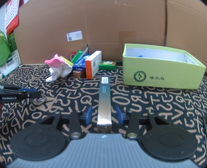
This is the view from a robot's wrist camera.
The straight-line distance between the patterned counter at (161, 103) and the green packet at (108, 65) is 23.3 centimeters.
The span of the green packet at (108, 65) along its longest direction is 6.6 centimeters.
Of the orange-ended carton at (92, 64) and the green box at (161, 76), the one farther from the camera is the orange-ended carton.
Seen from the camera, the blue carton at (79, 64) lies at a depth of 32.6 centimeters.
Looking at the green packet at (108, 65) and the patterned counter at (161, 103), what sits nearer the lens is the patterned counter.
